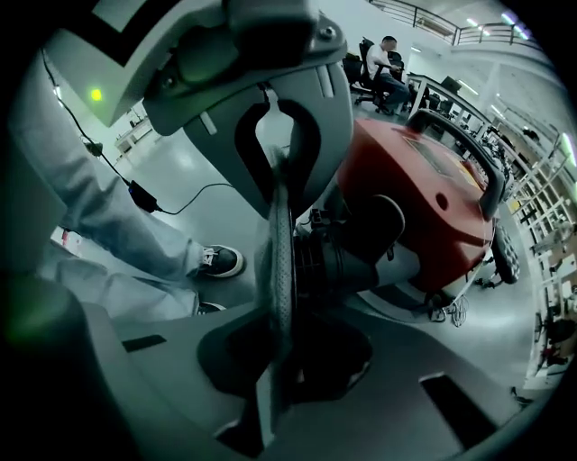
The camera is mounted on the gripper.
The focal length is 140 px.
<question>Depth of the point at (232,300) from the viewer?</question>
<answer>41.0 cm.</answer>
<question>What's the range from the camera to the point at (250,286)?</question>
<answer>42.7 cm.</answer>
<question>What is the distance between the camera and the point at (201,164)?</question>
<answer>71.7 cm.</answer>
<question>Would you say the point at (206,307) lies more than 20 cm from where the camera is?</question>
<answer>Yes.</answer>
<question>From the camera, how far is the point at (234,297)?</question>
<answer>41.4 cm.</answer>
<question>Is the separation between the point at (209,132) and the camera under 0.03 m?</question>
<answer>No.</answer>
